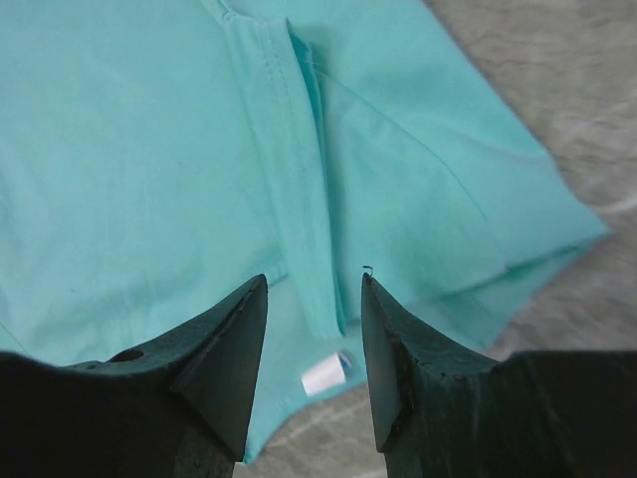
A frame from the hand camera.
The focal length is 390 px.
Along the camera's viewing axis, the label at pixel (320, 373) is 22.6 cm out.
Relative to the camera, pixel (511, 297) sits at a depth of 19.0 cm.
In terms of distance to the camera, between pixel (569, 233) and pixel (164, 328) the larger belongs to pixel (164, 328).
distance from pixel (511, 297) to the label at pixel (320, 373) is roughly 11.2 cm
